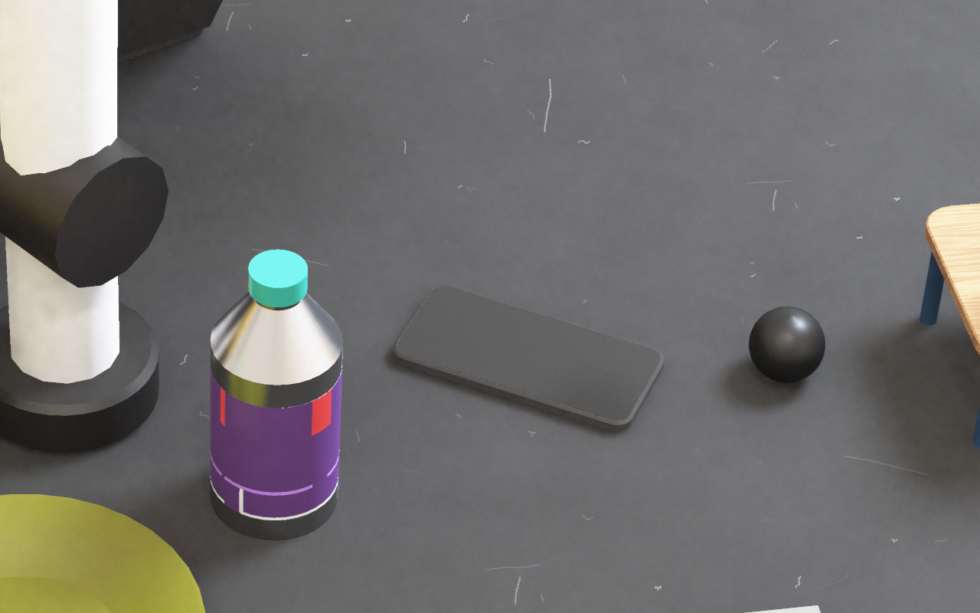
The actual distance between the ball at (787, 344) and the spot at (626, 351) is close to 0.09 m.
The actual distance between the spot at (472, 121) and the bottle at (275, 405) is close to 0.39 m.
The actual distance between the spot at (62, 553) and the spot at (158, 143) is close to 0.36 m.
